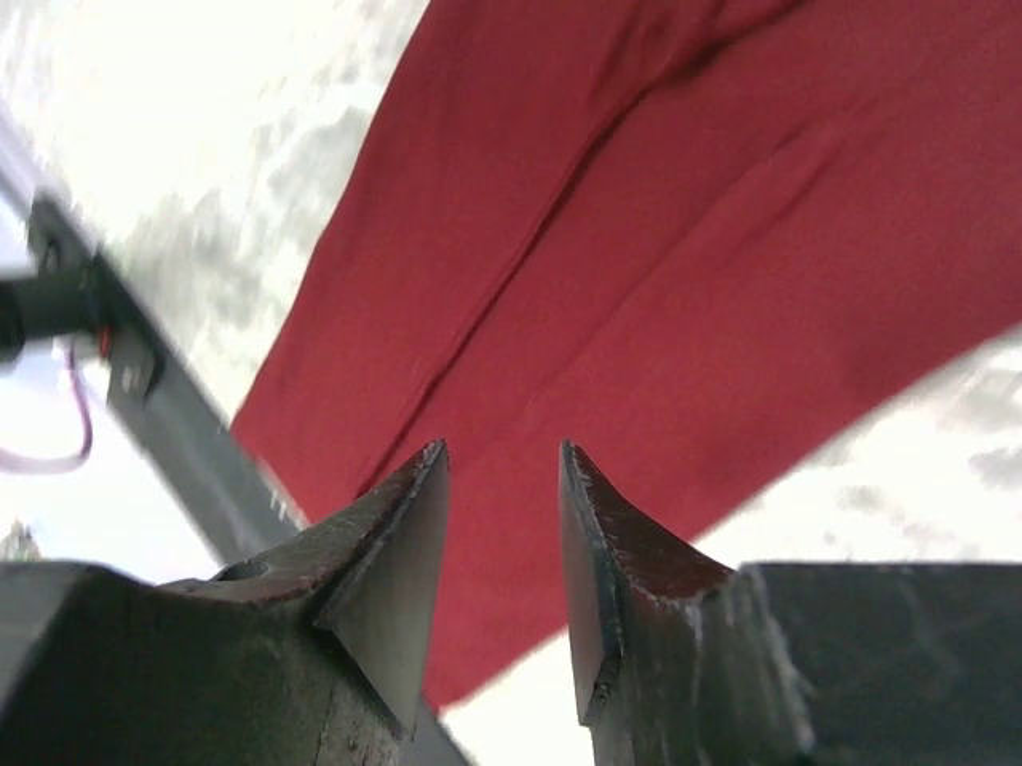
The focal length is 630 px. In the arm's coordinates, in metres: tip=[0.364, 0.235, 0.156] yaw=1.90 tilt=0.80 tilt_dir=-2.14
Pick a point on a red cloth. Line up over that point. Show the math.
Red cloth: at (668, 235)
Where the gripper would land: (692, 346)
Gap right in the picture ≈ -0.013 m
Gap up in the picture ≈ 0.045 m
Picture right, in the arm's axes = (cos(yaw), sin(yaw)) = (cos(1.90), sin(1.90)) = (-0.323, 0.946)
Picture up, in the arm's axes = (-sin(yaw), cos(yaw)) = (-0.946, -0.323)
Move = gap right × picture right + gap up × picture up = -0.013 × (-0.323, 0.946) + 0.045 × (-0.946, -0.323) = (-0.038, -0.027) m
Target = tip + move = (0.364, 0.235) + (-0.038, -0.027) = (0.326, 0.208) m
Length of the move = √((-0.038)² + (-0.027)²) = 0.047 m
Already lined up (within 0.02 m)? 0.047 ≥ 0.02, so no
